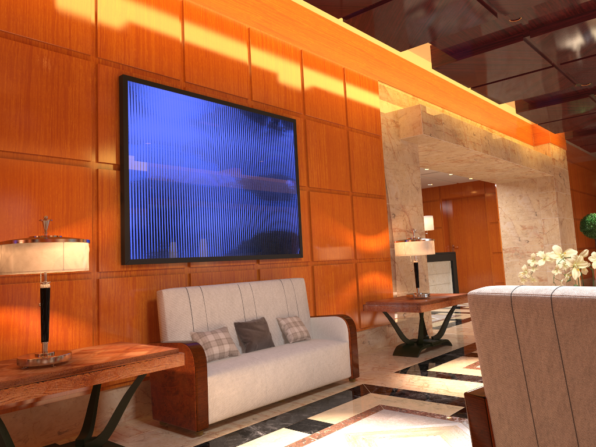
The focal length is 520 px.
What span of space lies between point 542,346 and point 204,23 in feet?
13.3

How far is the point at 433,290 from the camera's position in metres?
10.8

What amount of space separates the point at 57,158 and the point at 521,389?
3.18 m

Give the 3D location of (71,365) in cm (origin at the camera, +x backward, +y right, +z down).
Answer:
(-271, -119, 86)

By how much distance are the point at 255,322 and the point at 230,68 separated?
237 centimetres

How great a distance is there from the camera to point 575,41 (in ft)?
18.1

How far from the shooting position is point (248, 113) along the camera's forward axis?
16.2ft

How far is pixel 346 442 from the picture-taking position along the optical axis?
10.1 ft

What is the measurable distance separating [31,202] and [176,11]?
2.10 m

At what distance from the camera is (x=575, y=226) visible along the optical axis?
45.5ft

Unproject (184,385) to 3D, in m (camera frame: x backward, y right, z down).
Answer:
(-3.38, -0.74, 1.19)

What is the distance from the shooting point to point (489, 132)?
8924 mm

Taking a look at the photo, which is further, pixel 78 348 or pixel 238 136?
pixel 238 136

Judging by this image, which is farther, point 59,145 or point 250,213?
point 250,213

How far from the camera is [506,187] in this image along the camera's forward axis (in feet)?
40.4

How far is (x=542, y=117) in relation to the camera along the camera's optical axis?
8.64 m

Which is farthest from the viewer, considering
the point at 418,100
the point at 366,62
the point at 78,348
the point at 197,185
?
the point at 418,100

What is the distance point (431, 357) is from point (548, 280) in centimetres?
735

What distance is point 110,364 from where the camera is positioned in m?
2.79

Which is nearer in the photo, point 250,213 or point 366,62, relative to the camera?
point 250,213

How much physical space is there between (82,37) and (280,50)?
221 centimetres

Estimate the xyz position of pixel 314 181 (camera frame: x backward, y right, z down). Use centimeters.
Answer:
(-564, 18, -24)

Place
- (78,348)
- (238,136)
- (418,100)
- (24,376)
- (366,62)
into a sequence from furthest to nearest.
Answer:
1. (418,100)
2. (366,62)
3. (238,136)
4. (78,348)
5. (24,376)
